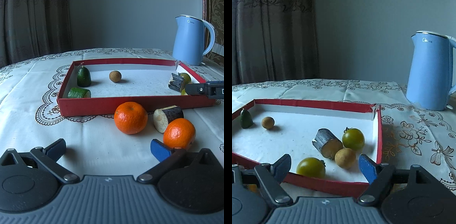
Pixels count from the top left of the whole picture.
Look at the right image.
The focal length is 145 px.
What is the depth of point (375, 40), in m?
0.95
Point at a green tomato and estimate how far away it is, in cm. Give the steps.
Position in the image: (311, 167)
Opposite edges: (297, 165), (325, 168)
Apparent span = sqrt((325 - 297)^2 + (168 - 165)^2) = 28 px
True span: about 3.4 cm
Depth = focal length * true span / apparent span = 145 * 3.4 / 28 = 17.6 cm
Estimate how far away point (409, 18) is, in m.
0.72
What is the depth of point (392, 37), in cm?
86.9
